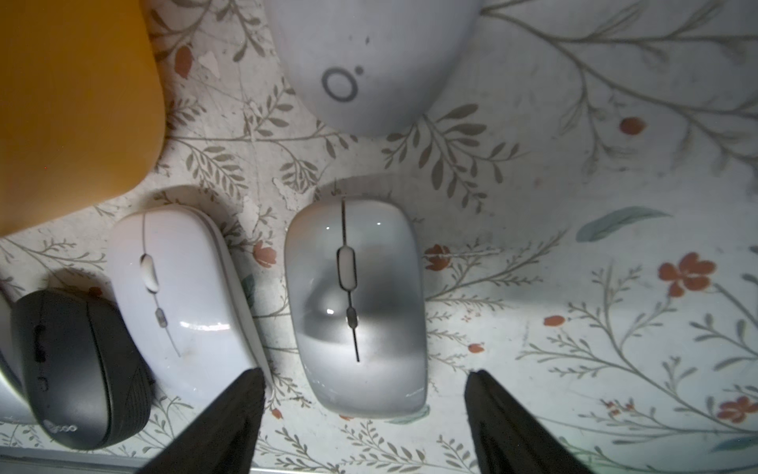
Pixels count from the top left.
With x set to the white mouse at column 177, row 287's center column, would img[:, :x] contain the silver mouse at column 351, row 249's center?
no
If the gripper must move toward the white mouse at column 177, row 287, should it shift left or right in this view?
left
